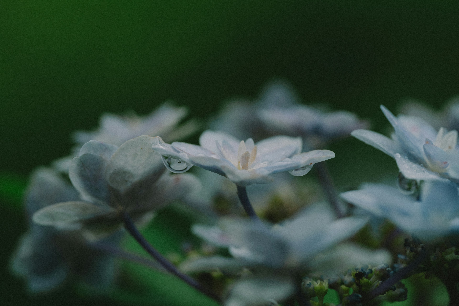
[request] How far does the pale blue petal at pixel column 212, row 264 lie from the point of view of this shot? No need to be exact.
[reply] approximately 9 centimetres
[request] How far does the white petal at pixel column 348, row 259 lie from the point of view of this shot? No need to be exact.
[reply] approximately 9 centimetres
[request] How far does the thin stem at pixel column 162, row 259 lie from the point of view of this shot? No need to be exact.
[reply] approximately 11 centimetres
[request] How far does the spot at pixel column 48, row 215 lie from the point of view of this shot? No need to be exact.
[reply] approximately 10 centimetres
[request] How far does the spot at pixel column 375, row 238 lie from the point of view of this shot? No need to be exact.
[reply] approximately 13 centimetres
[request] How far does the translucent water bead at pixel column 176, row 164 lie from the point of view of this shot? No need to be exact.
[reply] approximately 10 centimetres
